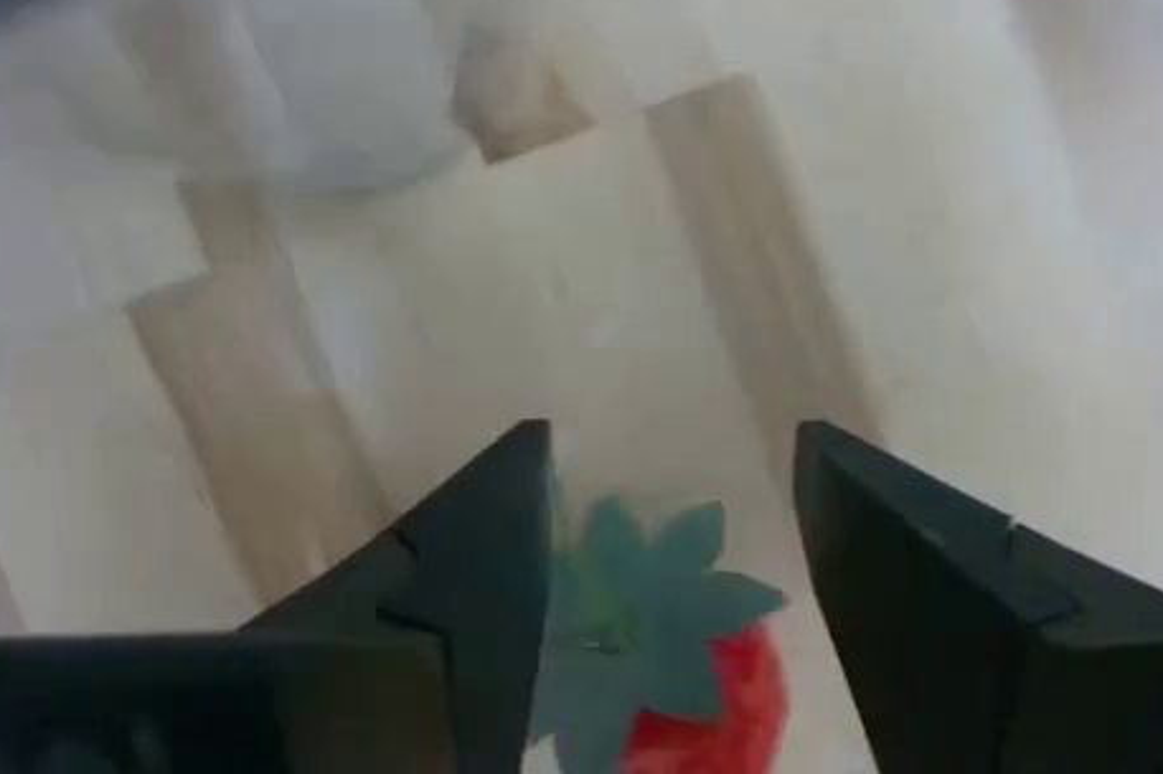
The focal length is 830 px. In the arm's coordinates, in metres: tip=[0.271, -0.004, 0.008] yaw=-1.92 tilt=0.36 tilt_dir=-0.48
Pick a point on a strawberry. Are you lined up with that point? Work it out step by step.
Strawberry: at (686, 668)
Where the gripper would land: (678, 436)
Offset right in the picture ~ 0.001 m
Offset up in the picture ~ -0.035 m
Picture right, in the arm's axes = (cos(yaw), sin(yaw)) = (cos(-1.92), sin(-1.92)) = (-0.342, -0.940)
Picture up, in the arm's axes = (-sin(yaw), cos(yaw)) = (0.940, -0.342)
Move = offset right * picture right + offset up * picture up = 0.001 * (-0.342, -0.940) + (-0.035) * (0.940, -0.342) = (-0.033, 0.011) m
New position = tip + move = (0.271, -0.004) + (-0.033, 0.011) = (0.238, 0.007) m
Length of the move = sqrt((-0.033)**2 + 0.011**2) = 0.035 m
Lined up (within 0.02 m)? 0.035 >= 0.02, so no
